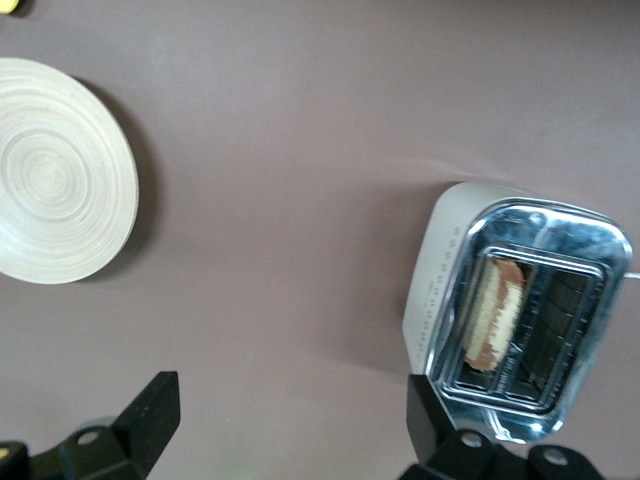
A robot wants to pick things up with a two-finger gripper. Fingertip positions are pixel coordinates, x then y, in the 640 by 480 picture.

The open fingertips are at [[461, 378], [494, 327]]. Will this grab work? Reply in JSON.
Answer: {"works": false, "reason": "finger_hits_object"}

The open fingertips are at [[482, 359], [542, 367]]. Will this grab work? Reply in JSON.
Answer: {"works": false, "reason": "finger_hits_object"}

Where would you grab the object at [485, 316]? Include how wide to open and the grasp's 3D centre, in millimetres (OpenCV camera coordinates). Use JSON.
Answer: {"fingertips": [[448, 336], [536, 289]], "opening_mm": 89, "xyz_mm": [155, 66, 354]}

